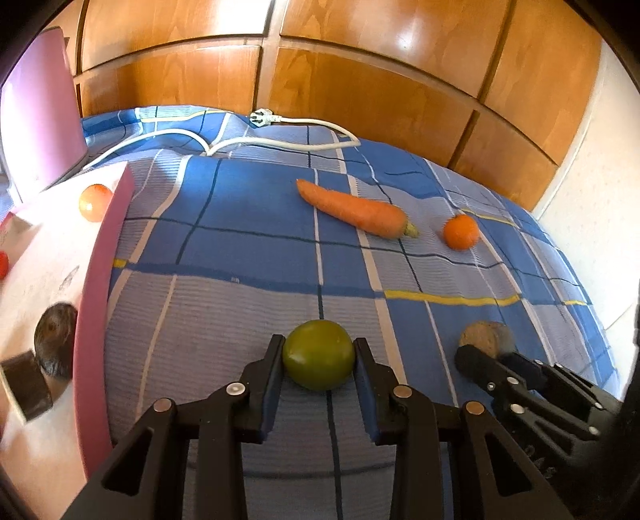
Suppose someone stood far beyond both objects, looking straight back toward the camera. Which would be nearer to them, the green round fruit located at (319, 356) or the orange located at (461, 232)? the orange
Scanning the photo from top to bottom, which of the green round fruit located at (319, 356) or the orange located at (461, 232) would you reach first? the orange
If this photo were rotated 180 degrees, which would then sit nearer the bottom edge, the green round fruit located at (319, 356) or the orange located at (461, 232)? the orange
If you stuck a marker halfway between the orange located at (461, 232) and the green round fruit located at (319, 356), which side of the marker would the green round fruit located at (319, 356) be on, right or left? left
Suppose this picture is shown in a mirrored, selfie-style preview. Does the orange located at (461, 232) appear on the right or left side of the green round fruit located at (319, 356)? left
